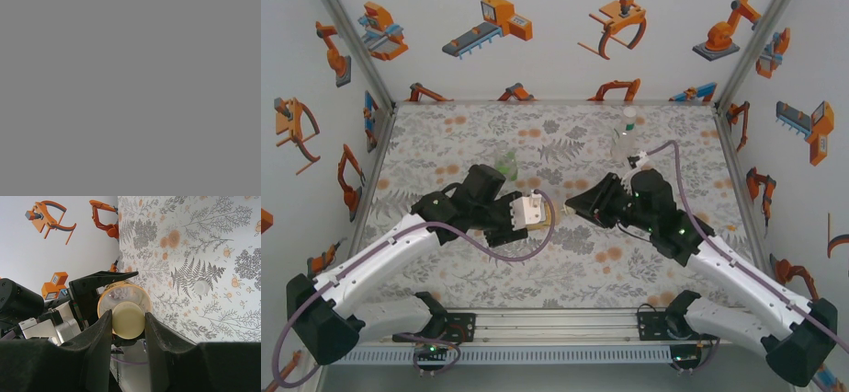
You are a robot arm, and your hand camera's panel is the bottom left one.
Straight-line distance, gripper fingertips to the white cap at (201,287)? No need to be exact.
Approx. 27 centimeters

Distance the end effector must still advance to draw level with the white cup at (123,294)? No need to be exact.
Approx. 3 centimeters

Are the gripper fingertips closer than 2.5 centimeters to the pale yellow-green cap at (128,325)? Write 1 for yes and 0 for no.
1

